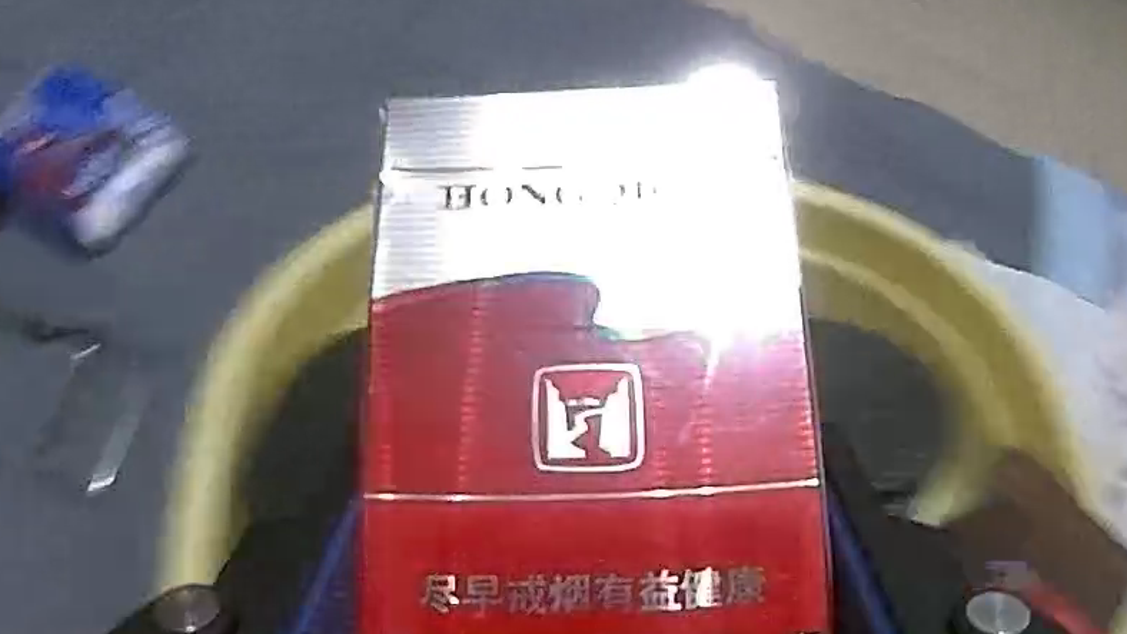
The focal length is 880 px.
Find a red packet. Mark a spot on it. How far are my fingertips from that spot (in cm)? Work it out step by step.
Where the fingertips would meet: pixel (588, 448), depth ≈ 13.1 cm
Red packet: pixel (592, 560), depth ≈ 9.4 cm
Forward = object depth − fingertip depth = 9.4 − 13.1 = -3.7 cm
Right of the fingertips ≈ 0.1 cm
Down from the fingertips ≈ 0.4 cm
Distance = √(forward² + right² + down²) = √((-3.7)² + 0.1² + 0.4²) = 3.7 cm
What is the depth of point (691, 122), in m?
0.119
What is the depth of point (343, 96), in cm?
33.8
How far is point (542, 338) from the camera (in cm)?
10.6
